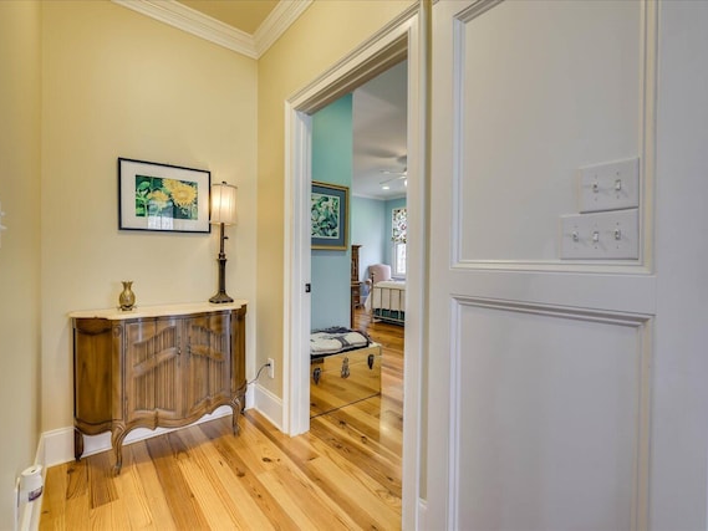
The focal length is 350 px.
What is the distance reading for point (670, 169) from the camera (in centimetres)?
74

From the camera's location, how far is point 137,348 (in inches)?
70.2

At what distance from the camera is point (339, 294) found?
3.34 meters

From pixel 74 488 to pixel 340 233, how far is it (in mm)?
2475

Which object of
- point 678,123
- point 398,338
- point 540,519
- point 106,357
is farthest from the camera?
point 398,338

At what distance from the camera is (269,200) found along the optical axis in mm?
2397

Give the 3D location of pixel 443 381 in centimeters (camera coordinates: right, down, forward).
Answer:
(31, 40, 121)

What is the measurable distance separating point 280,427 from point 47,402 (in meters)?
1.27

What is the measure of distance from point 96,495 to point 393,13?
252 centimetres

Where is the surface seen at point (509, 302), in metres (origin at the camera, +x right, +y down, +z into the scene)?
(0.46, 0.11, 1.03)

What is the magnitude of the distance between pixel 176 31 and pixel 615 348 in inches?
111

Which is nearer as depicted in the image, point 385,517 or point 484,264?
point 484,264

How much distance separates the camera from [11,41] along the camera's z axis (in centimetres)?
104

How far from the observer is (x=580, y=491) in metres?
0.89

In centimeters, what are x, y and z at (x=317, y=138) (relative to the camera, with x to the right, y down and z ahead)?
(-31, -109, 297)

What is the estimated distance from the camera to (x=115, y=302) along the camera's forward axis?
2.02 meters

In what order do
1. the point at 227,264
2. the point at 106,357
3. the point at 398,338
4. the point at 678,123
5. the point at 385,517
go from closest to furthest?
the point at 678,123, the point at 385,517, the point at 106,357, the point at 227,264, the point at 398,338

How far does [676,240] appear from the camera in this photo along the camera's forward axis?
73 cm

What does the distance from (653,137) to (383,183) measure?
6.87 metres

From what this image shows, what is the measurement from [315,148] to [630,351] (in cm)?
270

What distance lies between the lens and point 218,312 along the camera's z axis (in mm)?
2066

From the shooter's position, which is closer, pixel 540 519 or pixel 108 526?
pixel 540 519

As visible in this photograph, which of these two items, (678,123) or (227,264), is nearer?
(678,123)
